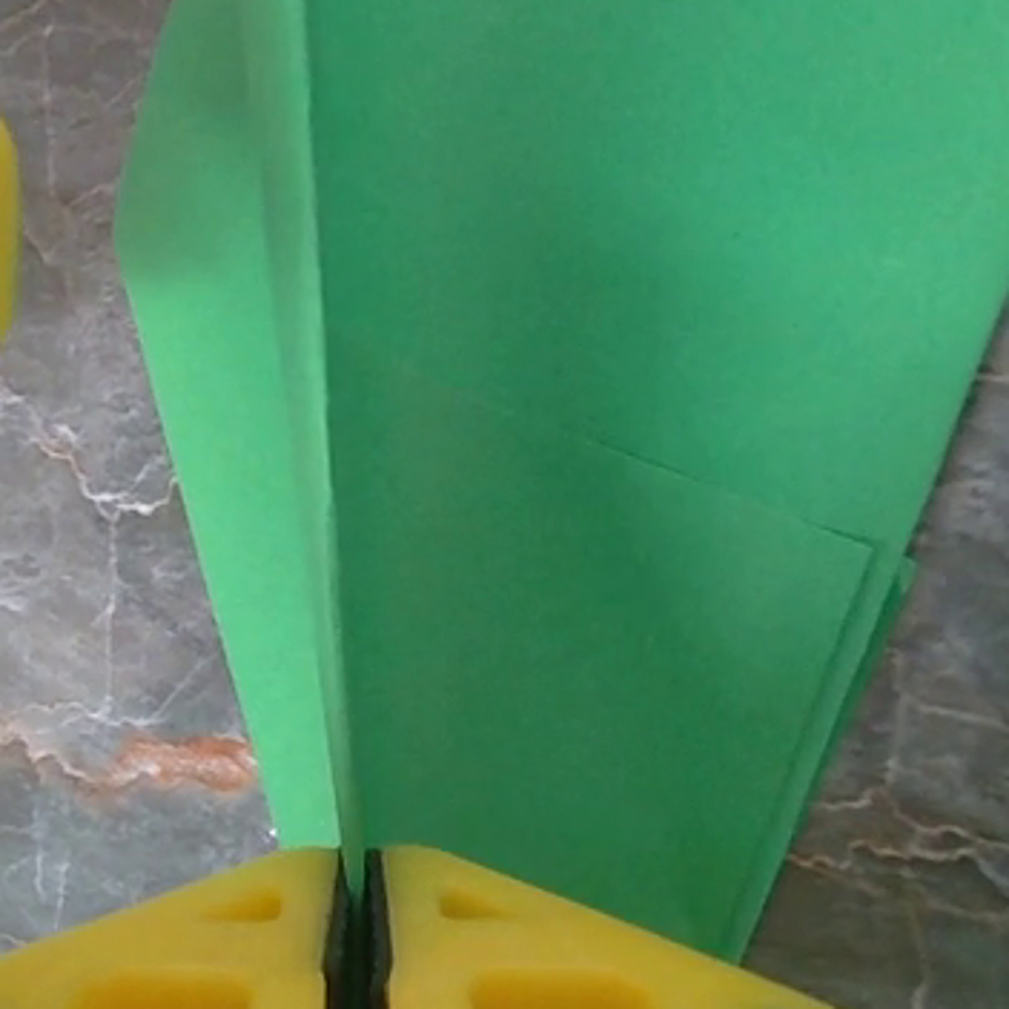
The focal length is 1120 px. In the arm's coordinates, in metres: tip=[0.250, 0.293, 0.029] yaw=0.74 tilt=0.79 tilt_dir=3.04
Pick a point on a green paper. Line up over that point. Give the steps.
Green paper: at (669, 225)
Where the gripper would land: (449, 864)
Gap right in the picture ≈ 0.024 m
Gap up in the picture ≈ 0.056 m
Picture right, in the arm's axes = (cos(yaw), sin(yaw)) = (cos(0.74), sin(0.74)) = (0.738, 0.674)
Picture up, in the arm's axes = (-sin(yaw), cos(yaw)) = (-0.674, 0.738)
Move = gap right × picture right + gap up × picture up = 0.024 × (0.738, 0.674) + 0.056 × (-0.674, 0.738) = (-0.020, 0.058) m
New position = tip + move = (0.250, 0.293) + (-0.020, 0.058) = (0.230, 0.351) m
Length of the move = √((-0.020)² + 0.058²) = 0.061 m
Already lined up (within 0.02 m)? 0.061 ≥ 0.02, so no
